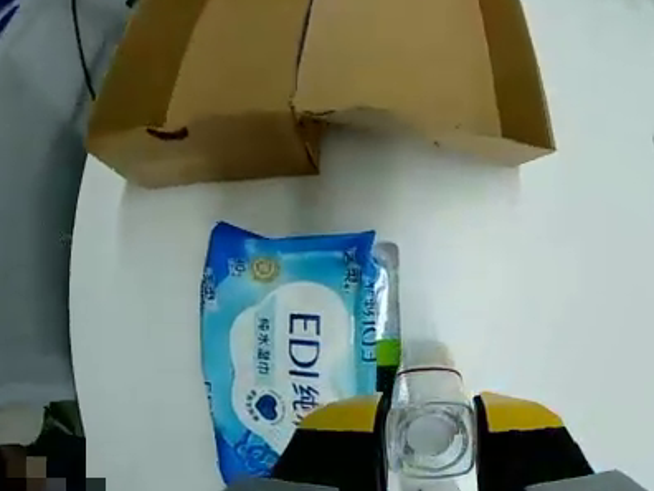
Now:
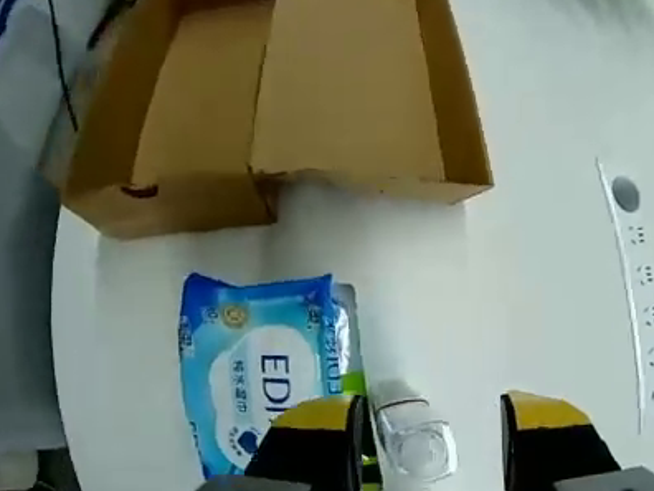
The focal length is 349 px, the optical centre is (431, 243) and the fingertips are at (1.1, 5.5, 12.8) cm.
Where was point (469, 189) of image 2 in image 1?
[527, 151]
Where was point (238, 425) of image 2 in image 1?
[257, 388]
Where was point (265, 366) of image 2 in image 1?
[293, 325]
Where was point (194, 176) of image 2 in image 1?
[229, 116]
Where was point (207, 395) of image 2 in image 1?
[226, 354]
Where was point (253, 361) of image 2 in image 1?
[281, 319]
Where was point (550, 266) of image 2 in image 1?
[604, 244]
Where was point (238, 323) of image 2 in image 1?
[268, 277]
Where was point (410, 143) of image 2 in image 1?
[465, 95]
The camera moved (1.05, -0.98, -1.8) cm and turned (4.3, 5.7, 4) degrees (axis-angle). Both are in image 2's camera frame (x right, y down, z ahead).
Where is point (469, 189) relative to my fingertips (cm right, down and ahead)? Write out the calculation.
Match in image 1: (527, 151)
Lens distortion: too large to triangulate
Depth ≈ 23.7 cm
Right of the camera = (x - centre x) * depth / focal length = (469 - 431) * 23.7 / 349 = 2.6 cm
Down from the camera = (y - centre y) * depth / focal length = (189 - 243) * 23.7 / 349 = -3.7 cm
From the fingertips = (right, down, depth) - fingertips = (2.6, -3.7, 23.7) - (1.1, 5.5, 12.8) = (1.5, -9.2, 10.9) cm
Between the fingers? no
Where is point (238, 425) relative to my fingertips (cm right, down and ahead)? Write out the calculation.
Match in image 1: (257, 388)
Lens distortion: too large to triangulate
Depth ≈ 17.2 cm
Right of the camera ≈ -12.0 cm
Down from the camera ≈ 11.4 cm
From the fingertips = (right, down, depth) - fingertips = (-12.0, 11.4, 17.2) - (1.1, 5.5, 12.8) = (-13.1, 5.9, 4.4) cm
Between the fingers? no
